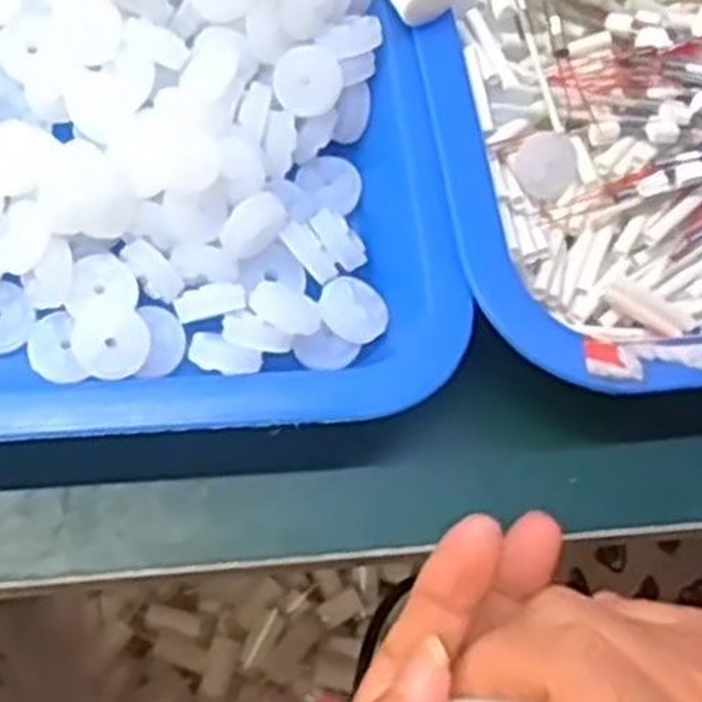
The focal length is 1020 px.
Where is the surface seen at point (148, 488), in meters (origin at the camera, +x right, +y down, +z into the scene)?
(-0.057, 0.039, 0.288)

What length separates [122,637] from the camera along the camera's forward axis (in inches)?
28.65

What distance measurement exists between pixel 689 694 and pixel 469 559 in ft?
0.194

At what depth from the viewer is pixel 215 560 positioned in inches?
11.22

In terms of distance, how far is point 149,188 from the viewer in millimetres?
286

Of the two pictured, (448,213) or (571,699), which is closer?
(571,699)

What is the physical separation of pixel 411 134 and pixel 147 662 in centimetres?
53.6

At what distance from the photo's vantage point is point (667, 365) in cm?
29.4

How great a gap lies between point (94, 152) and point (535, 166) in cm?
13.5

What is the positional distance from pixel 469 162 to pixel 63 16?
0.436 feet

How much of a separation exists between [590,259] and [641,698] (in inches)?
5.60

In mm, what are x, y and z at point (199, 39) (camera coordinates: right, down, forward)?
(-47, -96, 312)

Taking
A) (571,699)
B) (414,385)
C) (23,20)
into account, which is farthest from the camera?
(23,20)

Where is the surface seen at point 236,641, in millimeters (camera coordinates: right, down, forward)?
(-82, 208, 733)

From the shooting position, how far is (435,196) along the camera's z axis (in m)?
0.301

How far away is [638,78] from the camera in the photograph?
0.332 m

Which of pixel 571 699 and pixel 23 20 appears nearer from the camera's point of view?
pixel 571 699

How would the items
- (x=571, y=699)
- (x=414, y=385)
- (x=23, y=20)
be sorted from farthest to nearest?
1. (x=23, y=20)
2. (x=414, y=385)
3. (x=571, y=699)

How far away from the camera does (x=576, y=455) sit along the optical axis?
31.5cm

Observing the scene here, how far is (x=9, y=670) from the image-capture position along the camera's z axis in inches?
27.36

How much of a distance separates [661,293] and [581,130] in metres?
0.058

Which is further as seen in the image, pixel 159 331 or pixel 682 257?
pixel 682 257

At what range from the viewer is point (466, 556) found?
0.266m
